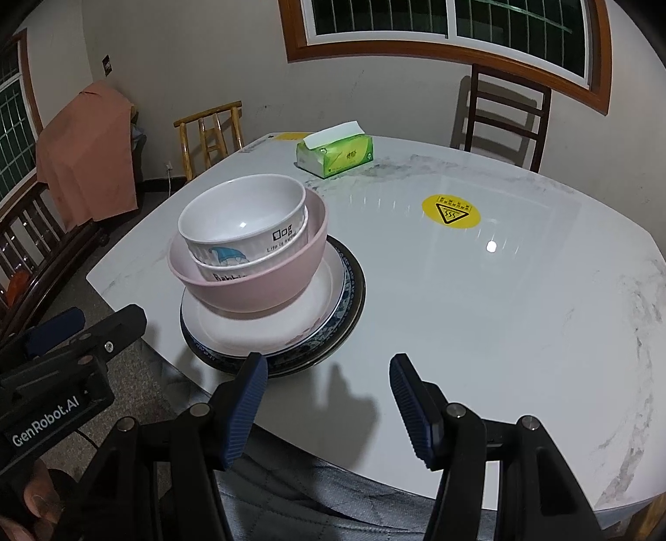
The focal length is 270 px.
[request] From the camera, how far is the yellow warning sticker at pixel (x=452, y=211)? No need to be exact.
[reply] Approx. 15 in
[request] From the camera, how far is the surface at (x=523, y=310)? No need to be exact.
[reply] Approx. 10 in
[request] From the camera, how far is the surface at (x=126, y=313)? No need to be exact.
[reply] Approx. 4 in
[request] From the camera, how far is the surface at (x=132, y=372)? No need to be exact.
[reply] Approx. 33 in
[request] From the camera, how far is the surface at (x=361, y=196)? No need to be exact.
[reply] Approx. 17 in
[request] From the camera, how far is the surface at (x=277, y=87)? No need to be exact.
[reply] Approx. 45 in
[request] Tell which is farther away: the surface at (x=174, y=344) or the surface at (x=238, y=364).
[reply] The surface at (x=174, y=344)
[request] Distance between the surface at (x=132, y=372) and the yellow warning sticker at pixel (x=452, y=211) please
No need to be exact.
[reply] Approx. 48 in
